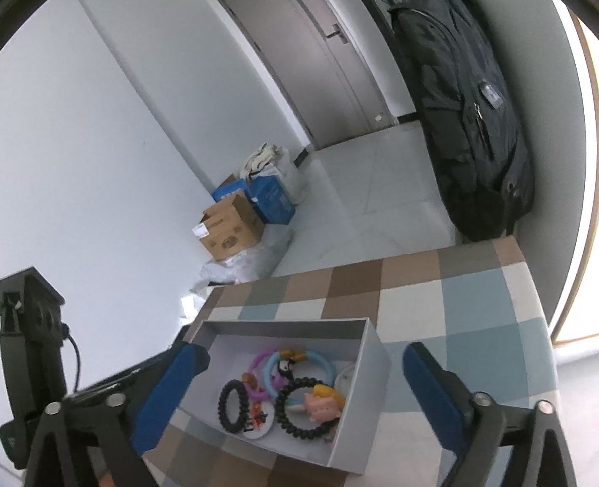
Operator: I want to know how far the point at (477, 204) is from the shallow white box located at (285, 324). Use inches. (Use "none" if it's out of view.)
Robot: They're about 13.7 inches apart.
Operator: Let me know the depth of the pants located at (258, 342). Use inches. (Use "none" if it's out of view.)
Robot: none
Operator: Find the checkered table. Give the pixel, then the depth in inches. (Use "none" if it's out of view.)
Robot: (462, 305), 7.3 inches
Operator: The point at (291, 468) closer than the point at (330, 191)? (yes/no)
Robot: yes
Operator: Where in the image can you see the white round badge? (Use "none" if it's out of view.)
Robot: (258, 423)
